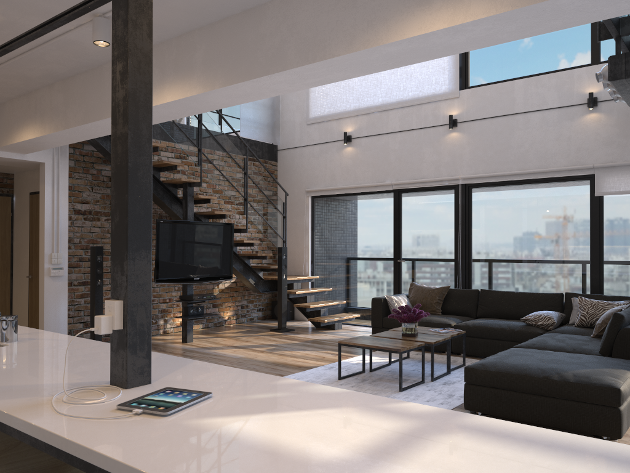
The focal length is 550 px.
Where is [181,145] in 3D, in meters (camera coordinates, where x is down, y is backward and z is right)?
(-1.19, -6.55, -1.61)

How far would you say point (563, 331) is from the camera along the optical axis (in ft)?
17.7

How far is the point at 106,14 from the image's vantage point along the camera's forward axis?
345cm

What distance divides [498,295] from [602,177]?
1.77 m

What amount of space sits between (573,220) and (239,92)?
4.64 meters

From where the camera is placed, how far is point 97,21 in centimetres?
344

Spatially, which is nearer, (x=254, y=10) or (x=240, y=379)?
(x=240, y=379)

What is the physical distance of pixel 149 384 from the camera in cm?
189

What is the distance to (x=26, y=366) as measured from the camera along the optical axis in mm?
2180

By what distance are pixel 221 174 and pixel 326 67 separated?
411cm

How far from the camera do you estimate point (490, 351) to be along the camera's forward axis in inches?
227

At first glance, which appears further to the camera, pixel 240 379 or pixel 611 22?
pixel 611 22

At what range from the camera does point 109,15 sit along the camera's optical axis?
136 inches

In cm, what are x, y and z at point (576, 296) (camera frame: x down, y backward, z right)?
(56, -596, 286)

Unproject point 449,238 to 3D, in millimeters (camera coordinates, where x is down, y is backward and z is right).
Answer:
(-86, -7475, 1842)

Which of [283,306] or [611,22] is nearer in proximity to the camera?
[611,22]

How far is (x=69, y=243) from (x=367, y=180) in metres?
4.20

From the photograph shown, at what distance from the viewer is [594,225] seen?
20.8 feet

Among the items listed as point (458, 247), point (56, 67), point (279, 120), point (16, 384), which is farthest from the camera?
point (279, 120)

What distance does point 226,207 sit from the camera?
27.6 feet

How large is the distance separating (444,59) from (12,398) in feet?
23.0

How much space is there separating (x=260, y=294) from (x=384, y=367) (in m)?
3.97

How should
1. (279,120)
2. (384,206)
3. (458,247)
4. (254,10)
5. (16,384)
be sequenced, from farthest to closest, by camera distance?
(279,120) → (384,206) → (458,247) → (254,10) → (16,384)
